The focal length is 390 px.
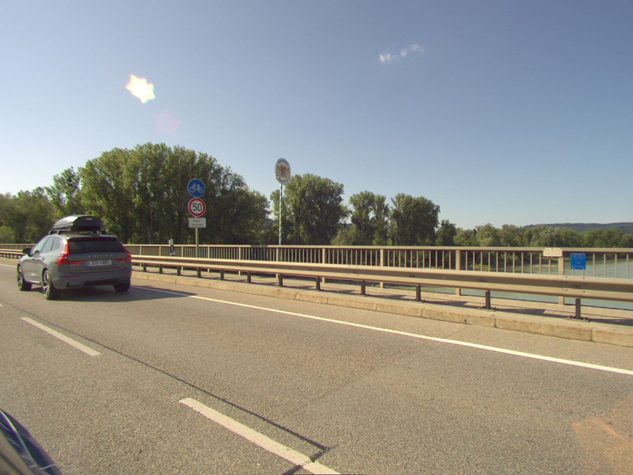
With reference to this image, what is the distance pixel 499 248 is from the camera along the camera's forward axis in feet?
24.8

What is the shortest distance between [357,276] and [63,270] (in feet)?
22.4

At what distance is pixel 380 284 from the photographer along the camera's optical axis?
9.43 meters

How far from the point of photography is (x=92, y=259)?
976 centimetres

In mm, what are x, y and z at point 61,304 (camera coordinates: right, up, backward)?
(-5722, -1463, -9046)

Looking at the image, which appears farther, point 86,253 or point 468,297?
point 86,253

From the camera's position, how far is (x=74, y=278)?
9.37m

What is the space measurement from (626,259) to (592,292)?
1439mm

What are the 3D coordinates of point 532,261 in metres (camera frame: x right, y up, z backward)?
(4.00, -0.44, -7.20)

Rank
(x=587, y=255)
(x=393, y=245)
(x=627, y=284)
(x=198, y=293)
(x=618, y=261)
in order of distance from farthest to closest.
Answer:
(x=198, y=293) > (x=393, y=245) > (x=587, y=255) > (x=618, y=261) > (x=627, y=284)

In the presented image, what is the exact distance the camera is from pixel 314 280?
9.37 m

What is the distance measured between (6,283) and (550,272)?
53.9 ft

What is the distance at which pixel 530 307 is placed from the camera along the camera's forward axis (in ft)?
21.9

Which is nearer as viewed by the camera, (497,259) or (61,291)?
(497,259)

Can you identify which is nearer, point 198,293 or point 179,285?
point 198,293

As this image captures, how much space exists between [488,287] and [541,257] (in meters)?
1.55

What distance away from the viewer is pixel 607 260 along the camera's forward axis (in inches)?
253

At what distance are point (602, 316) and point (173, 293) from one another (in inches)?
367

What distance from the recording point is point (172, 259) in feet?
44.6

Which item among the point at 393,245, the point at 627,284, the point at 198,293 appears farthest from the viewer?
the point at 198,293

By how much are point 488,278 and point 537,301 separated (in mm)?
1530

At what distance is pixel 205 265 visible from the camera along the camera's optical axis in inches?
473

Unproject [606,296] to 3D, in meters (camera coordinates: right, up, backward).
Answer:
(3.93, -0.78, -5.22)
